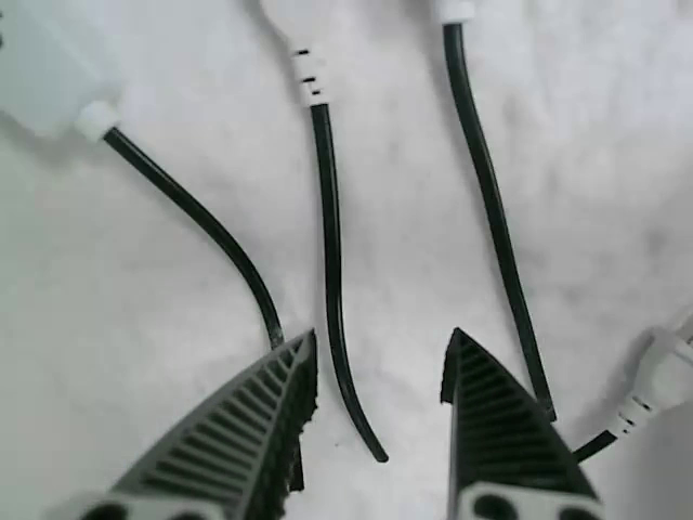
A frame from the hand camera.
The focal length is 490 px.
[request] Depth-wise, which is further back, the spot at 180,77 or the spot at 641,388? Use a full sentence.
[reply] Of the two, the spot at 180,77 and the spot at 641,388, the farther is the spot at 641,388.
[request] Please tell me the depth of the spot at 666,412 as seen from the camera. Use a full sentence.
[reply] The camera is separated from the spot at 666,412 by 6.8 inches.
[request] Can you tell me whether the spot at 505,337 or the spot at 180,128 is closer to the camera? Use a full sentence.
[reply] Comparing how far the spot at 505,337 and the spot at 180,128 are from the camera, the nearer is the spot at 180,128.
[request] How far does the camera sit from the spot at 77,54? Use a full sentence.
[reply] The distance between the lens and the spot at 77,54 is 4.8 inches.
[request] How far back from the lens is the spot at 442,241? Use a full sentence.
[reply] The spot at 442,241 lies at roughly 5.8 inches from the camera.
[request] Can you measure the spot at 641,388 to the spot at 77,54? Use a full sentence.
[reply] The distance of the spot at 641,388 from the spot at 77,54 is about 7.6 inches.
